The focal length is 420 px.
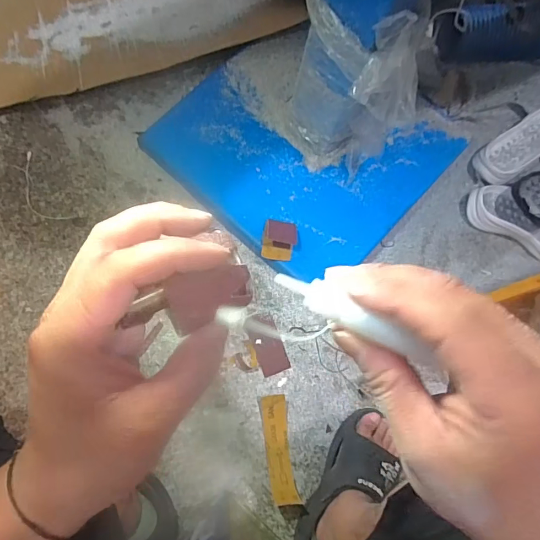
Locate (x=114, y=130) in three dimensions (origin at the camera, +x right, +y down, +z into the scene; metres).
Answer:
(-0.337, -0.296, 0.894)

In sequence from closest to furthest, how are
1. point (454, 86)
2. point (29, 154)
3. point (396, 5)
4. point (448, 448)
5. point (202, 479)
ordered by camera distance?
point (448, 448)
point (396, 5)
point (202, 479)
point (29, 154)
point (454, 86)

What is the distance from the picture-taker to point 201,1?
98.6cm

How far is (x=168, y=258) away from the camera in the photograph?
16.6 centimetres

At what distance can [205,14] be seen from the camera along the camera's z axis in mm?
973

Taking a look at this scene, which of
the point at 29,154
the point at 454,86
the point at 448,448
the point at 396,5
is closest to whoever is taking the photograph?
the point at 448,448

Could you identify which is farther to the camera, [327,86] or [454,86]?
[454,86]

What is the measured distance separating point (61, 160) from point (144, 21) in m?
0.37

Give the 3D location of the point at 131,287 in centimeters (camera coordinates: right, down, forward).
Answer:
(-5.5, 0.8, 16.2)

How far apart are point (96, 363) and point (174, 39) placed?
0.97 m

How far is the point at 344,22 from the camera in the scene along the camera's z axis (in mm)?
609

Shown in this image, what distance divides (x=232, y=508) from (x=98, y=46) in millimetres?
986

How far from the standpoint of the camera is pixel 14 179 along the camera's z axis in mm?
840

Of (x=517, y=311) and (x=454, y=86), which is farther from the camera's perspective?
(x=454, y=86)

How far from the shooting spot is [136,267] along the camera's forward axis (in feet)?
0.53

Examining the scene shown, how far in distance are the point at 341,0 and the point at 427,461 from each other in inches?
23.97

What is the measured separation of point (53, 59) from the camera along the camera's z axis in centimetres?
90.2

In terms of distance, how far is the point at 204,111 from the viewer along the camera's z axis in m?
0.88

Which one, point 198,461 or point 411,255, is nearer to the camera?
point 198,461

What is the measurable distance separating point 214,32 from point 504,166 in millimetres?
686

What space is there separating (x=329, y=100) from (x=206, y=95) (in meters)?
0.29

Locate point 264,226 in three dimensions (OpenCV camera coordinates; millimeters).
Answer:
(-14, -82, 828)

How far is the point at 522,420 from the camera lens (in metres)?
0.14
